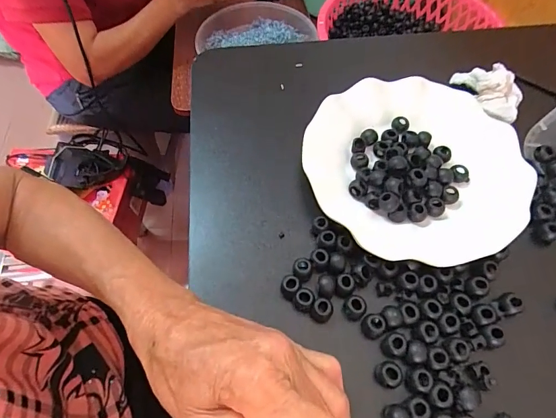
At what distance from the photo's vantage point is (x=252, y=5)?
70.8 centimetres

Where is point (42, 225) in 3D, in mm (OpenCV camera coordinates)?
(-188, 13, 296)

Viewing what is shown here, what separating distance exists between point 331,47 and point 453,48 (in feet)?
0.48

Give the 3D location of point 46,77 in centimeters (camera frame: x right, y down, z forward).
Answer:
(-51.0, -28.8, 78.7)

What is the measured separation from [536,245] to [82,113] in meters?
0.90

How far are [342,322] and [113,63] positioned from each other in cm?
59.5

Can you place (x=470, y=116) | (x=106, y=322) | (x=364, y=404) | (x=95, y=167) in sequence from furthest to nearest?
(x=95, y=167), (x=106, y=322), (x=470, y=116), (x=364, y=404)

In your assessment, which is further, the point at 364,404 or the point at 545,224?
the point at 545,224

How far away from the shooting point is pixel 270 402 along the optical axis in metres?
0.18

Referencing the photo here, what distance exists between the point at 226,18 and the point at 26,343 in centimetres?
65.4

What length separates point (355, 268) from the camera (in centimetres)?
28.5

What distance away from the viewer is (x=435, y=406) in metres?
0.25

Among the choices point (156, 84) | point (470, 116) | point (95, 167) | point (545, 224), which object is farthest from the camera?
point (156, 84)

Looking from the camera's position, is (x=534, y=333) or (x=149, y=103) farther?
(x=149, y=103)

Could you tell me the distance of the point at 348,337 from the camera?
0.29 m

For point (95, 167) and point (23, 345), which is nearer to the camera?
point (23, 345)

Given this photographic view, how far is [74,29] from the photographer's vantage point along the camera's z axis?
1.981ft

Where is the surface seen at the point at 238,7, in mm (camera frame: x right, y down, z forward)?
(-80, -401, 718)

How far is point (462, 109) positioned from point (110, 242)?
0.33m

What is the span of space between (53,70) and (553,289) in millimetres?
907

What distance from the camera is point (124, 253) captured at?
285mm

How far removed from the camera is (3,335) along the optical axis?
26.8 cm

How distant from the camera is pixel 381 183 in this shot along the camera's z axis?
0.31m
